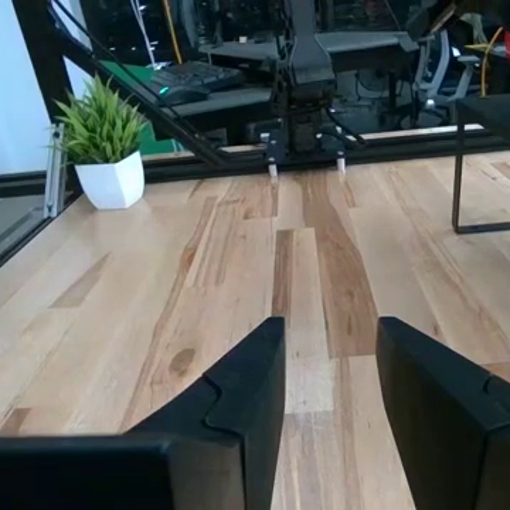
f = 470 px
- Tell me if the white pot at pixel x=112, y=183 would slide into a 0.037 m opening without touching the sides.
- no
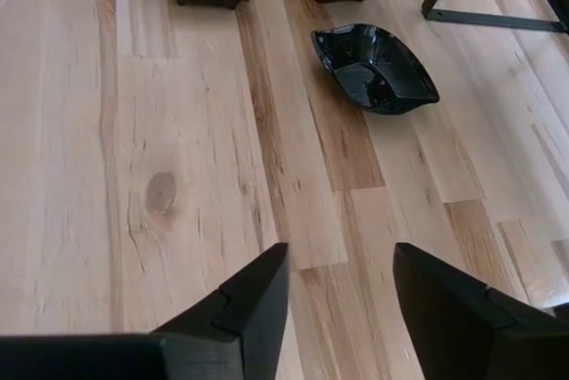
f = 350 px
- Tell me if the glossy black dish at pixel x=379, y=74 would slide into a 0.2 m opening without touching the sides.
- yes
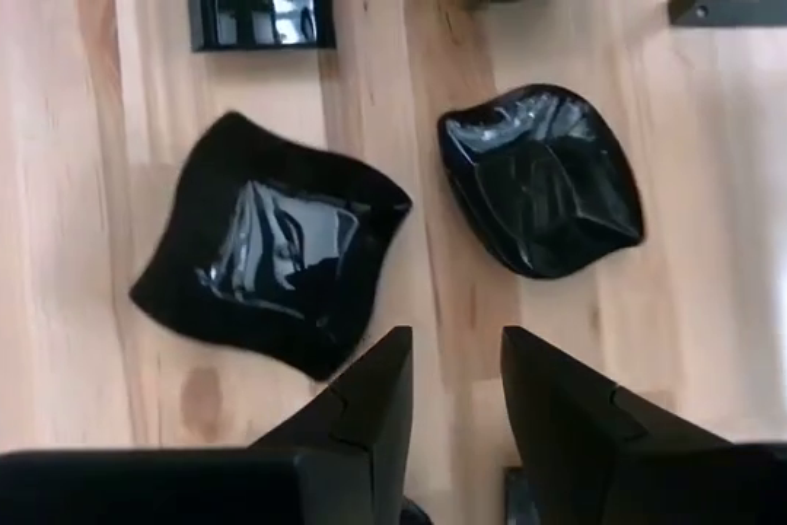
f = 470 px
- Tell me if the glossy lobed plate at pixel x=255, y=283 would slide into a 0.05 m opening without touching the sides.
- no
